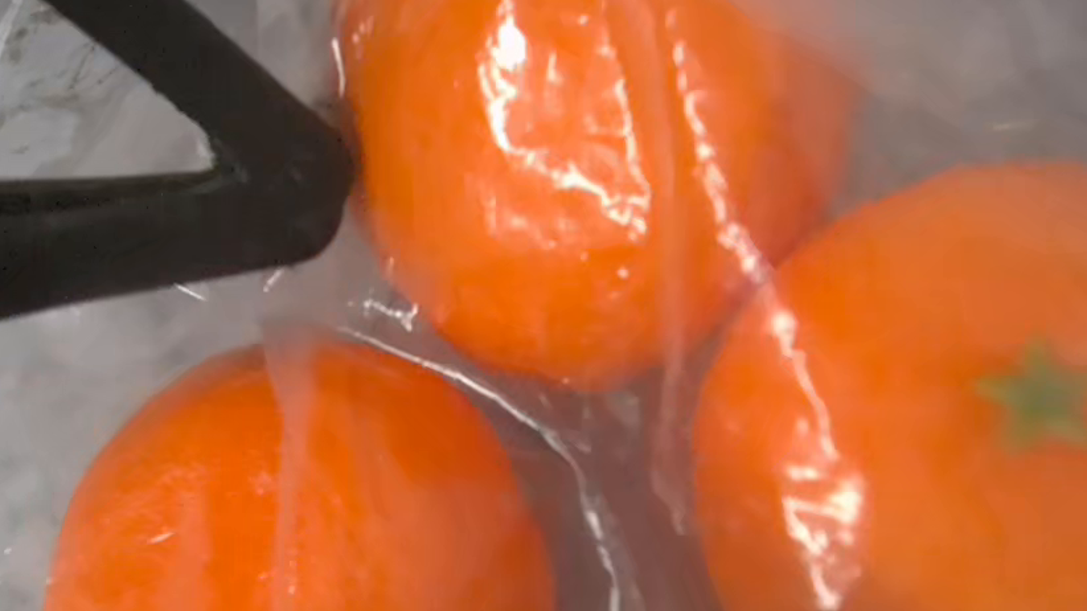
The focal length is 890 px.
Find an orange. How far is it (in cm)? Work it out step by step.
Location: (599, 135)
Edge pixels: (360, 154), (790, 44)
Size in pixels = √((790 − 360)² + (154 − 44)²) = 444 px
Actual size ≈ 5.7 cm
Distance from the camera = focal length × actual size ÷ size in pixels = 890 × 5.7 ÷ 444 = 11.4 cm
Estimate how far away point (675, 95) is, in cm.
10.8
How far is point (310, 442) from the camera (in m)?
0.13
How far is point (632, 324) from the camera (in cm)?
11.4
